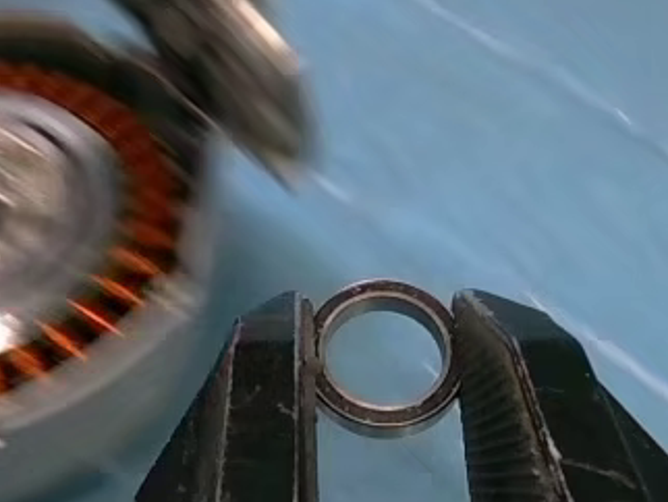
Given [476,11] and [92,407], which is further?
[476,11]

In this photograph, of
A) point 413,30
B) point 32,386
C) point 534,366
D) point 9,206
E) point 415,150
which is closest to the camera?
point 534,366

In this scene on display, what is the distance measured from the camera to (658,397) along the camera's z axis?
160 millimetres

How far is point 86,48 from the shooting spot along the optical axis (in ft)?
0.506

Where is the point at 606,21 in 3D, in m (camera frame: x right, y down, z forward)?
(0.079, -0.066, 0.239)

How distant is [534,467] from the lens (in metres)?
0.070

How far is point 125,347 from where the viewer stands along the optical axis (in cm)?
11.6

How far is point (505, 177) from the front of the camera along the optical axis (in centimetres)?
19.2

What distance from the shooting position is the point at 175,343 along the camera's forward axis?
12.6 centimetres

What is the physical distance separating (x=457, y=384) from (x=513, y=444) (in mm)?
23

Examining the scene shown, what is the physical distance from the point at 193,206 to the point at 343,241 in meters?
0.047

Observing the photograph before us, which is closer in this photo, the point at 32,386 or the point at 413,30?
the point at 32,386

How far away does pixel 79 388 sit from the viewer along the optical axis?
11.1cm

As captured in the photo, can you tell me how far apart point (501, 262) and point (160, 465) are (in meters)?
0.115

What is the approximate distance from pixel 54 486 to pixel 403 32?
151mm

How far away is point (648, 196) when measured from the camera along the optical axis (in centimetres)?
19.4

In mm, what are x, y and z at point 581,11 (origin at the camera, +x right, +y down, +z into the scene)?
(72, -70, 241)

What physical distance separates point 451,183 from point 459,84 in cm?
3.7

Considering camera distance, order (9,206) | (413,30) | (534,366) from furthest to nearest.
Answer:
(413,30) → (9,206) → (534,366)

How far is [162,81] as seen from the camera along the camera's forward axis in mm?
144

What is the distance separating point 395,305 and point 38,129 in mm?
77

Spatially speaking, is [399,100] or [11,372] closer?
[11,372]

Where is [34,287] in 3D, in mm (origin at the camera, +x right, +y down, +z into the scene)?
(-46, 6, 123)
